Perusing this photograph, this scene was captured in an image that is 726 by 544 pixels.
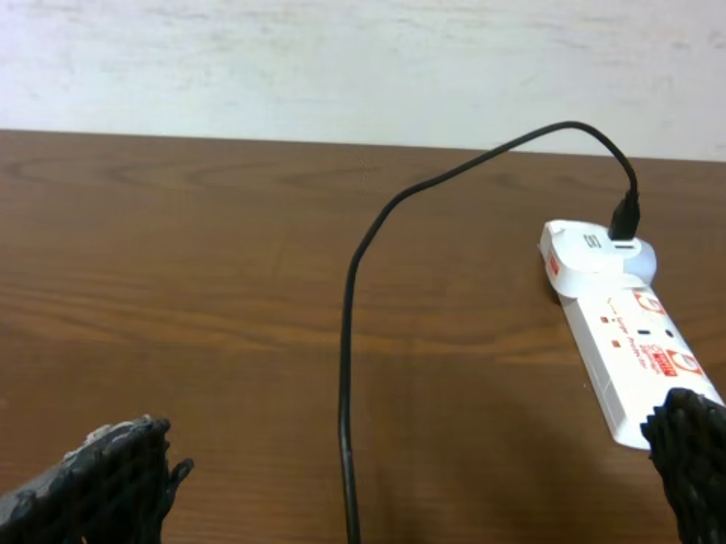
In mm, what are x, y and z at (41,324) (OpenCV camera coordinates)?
(-221, 36, 350)

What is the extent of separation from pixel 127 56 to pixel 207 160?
0.150m

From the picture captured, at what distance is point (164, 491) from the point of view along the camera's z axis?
0.096 m

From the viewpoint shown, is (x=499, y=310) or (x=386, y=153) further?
(x=386, y=153)

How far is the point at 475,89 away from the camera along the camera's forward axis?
1.803 feet

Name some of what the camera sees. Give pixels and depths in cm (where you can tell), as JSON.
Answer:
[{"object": "cable", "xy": [347, 333]}, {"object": "socket", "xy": [623, 324], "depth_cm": 29.3}]

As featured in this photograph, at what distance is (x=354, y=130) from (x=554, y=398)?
1.346 ft

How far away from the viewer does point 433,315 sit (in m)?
0.351

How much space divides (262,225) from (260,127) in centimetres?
20.2

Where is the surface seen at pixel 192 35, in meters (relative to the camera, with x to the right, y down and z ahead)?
(-0.186, -0.261, 0.548)

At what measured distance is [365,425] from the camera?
0.277 metres

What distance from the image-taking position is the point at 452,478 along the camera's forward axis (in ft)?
0.817

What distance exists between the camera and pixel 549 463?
254mm

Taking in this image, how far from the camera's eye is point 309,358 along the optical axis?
1.050 feet

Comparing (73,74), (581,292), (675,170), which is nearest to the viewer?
(581,292)

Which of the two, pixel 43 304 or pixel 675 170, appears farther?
pixel 675 170

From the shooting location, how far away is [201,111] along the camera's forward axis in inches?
23.52

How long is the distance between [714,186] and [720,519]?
1.846ft
